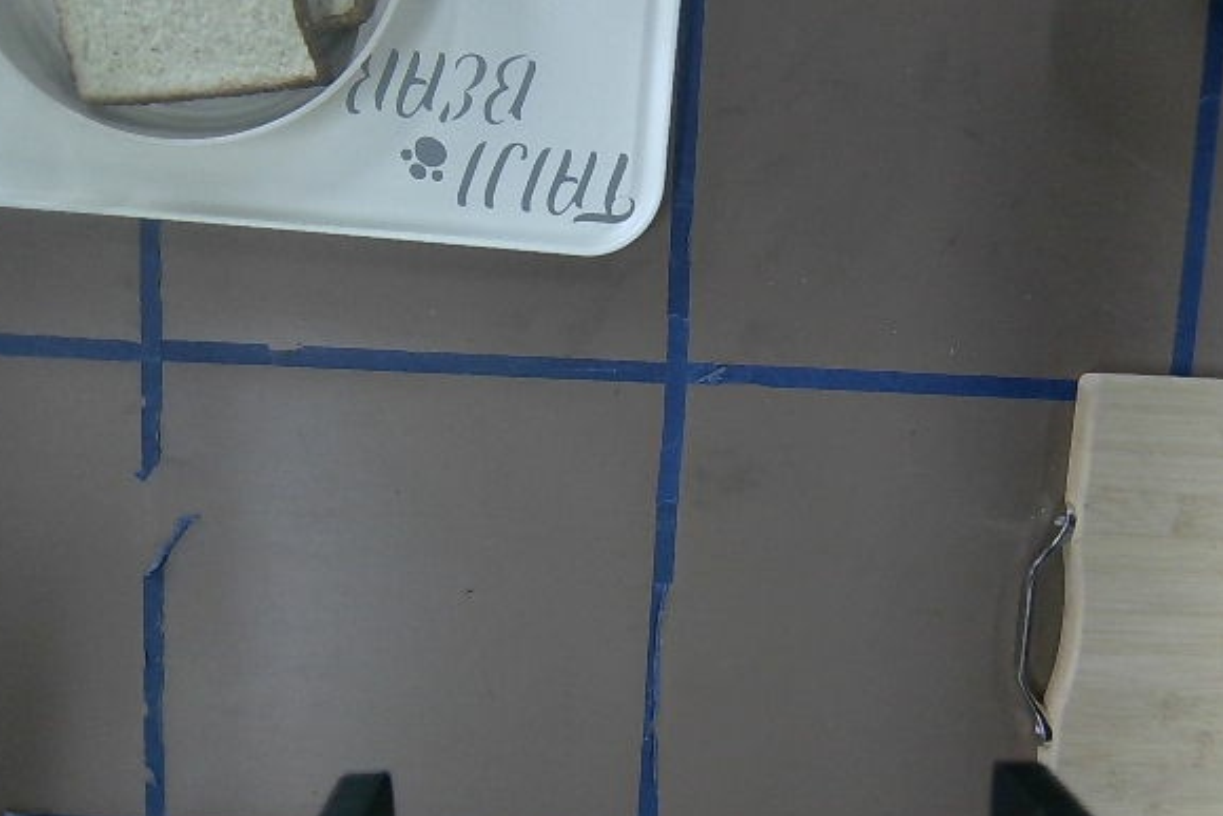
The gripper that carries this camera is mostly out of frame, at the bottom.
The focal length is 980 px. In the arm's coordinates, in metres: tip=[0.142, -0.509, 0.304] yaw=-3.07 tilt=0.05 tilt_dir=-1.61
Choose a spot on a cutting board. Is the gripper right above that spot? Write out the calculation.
Cutting board: at (1177, 604)
Where the gripper would land: (638, 518)
Gap right in the picture ~ 0.250 m
Gap up in the picture ~ -0.045 m
Picture right, in the arm's axes = (cos(yaw), sin(yaw)) = (cos(-3.07), sin(-3.07)) = (-0.997, -0.072)
Picture up, in the arm's axes = (-sin(yaw), cos(yaw)) = (0.072, -0.997)
Move = gap right * picture right + gap up * picture up = 0.250 * (-0.997, -0.072) + (-0.045) * (0.072, -0.997) = (-0.252, 0.027) m
New position = tip + move = (0.142, -0.509) + (-0.252, 0.027) = (-0.110, -0.482) m
Distance to move = sqrt((-0.252)**2 + 0.027**2) = 0.253 m
Lined up (within 0.02 m)? 0.253 >= 0.02, so no
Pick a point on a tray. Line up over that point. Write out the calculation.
Tray: at (568, 140)
Where the gripper would land: (638, 518)
Gap right in the picture ~ -0.028 m
Gap up in the picture ~ 0.174 m
Picture right, in the arm's axes = (cos(yaw), sin(yaw)) = (cos(-3.07), sin(-3.07)) = (-0.997, -0.072)
Picture up, in the arm's axes = (-sin(yaw), cos(yaw)) = (0.072, -0.997)
Move = gap right * picture right + gap up * picture up = -0.028 * (-0.997, -0.072) + 0.174 * (0.072, -0.997) = (0.040, -0.171) m
New position = tip + move = (0.142, -0.509) + (0.040, -0.171) = (0.182, -0.680) m
Distance to move = sqrt(0.040**2 + (-0.171)**2) = 0.176 m
Lined up to begin with (within 0.02 m)? 0.176 >= 0.02, so no
